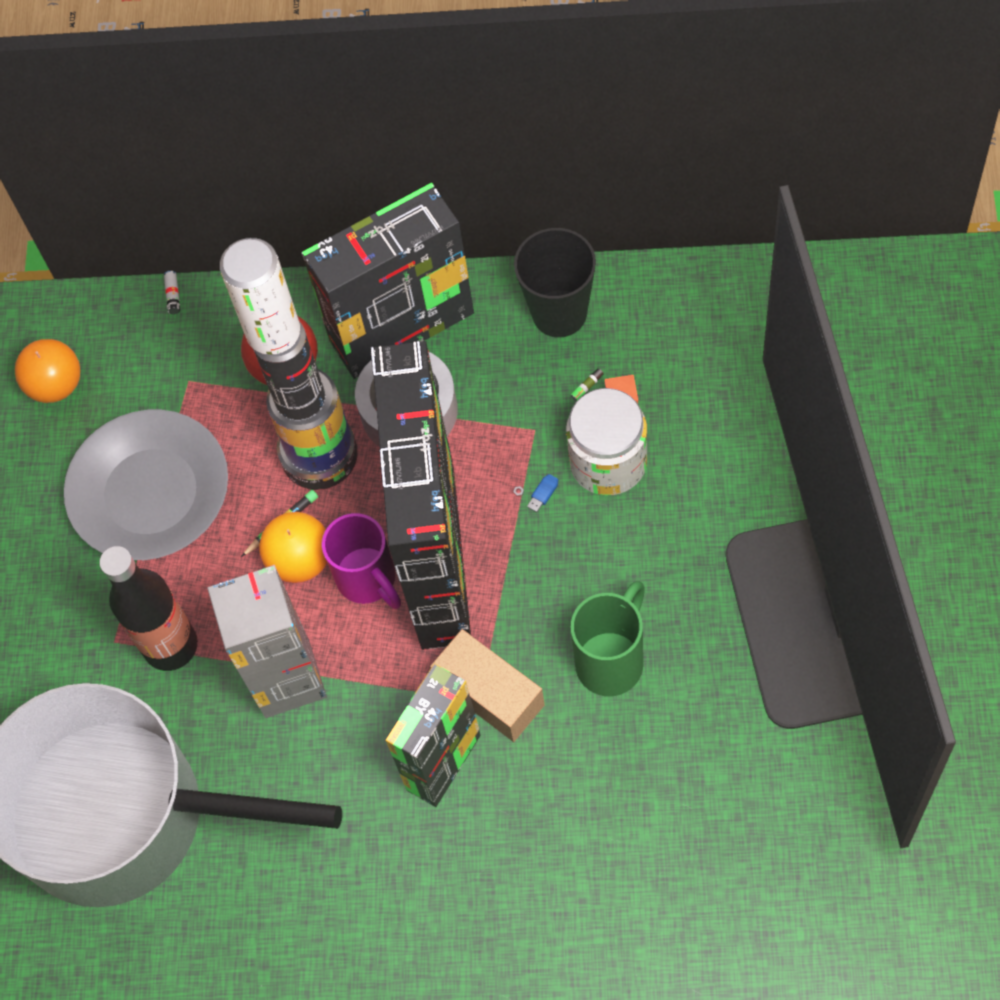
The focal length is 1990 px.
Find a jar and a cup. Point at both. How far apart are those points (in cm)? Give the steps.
Jar: pixel (607, 441), depth ≈ 204.9 cm
Cup: pixel (556, 275), depth ≈ 221.7 cm
Difference in the image plane ≈ 19.6 cm
Depth difference = 221.7 - 204.9 = 16.8 cm
Distance = √(difference in the image plane² + depth difference²) = √(19.6² + 16.8²) = 25.8 cm
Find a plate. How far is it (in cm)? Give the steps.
Position in the image: (146, 484)
Edge pixels: (65, 485), (226, 485)
Span in the image = 226 - 65 = 161 px
Actual span ≈ 17.8 cm
Depth = focal length · actual span / span in the image = 1990 · 17.8 / 161 = 220.0 cm
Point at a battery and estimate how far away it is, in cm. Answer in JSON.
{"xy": [587, 384], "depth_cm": 218.1}
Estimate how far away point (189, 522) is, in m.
2.148
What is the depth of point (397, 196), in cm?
250.4
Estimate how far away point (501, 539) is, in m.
2.123
